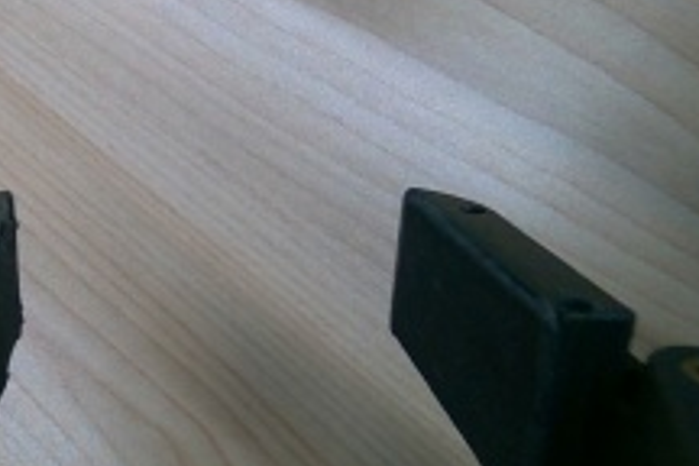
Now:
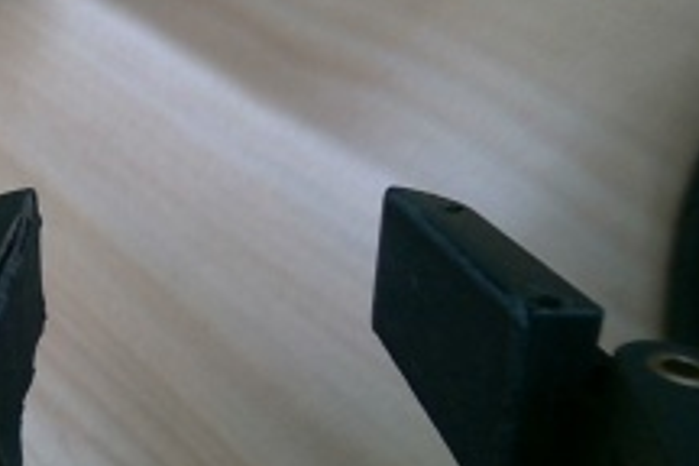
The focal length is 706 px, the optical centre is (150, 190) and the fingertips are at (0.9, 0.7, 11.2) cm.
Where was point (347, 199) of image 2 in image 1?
[388, 102]
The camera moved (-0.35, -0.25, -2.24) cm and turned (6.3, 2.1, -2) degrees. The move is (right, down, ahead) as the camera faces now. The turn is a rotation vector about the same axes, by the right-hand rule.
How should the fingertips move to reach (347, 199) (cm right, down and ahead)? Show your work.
Match in image 1: (388, 102)
Lens distortion: small
Without the rotation = (388, 102) rotated by (-6.3, -2.1, 2) degrees = (359, 188)
Parallax in x = 359 - 347 = 12 px
Pixels from centre = 359 - 150 = 209 px
Depth = (focal length · move right - pixels from centre · move ahead) / parallax = (706 · (-0.35) - 209 · (-2.24)) / 12 = (-247.1 - (-468.16)) / 12 = 221.06 / 12 = 18.4 cm
Right of the camera = (x - centre x) · depth / focal length = (347 - 150) · 18.4 / 706 = 5.1 cm
Down from the camera = (y - centre y) · depth / focal length = (199 - 190) · 18.4 / 706 = 0.2 cm
From the fingertips = (right, down, depth) - fingertips = (5.1, 0.2, 18.4) - (0.9, 0.7, 11.2) = (4.2, -0.5, 7.2) cm
Between the fingers? no
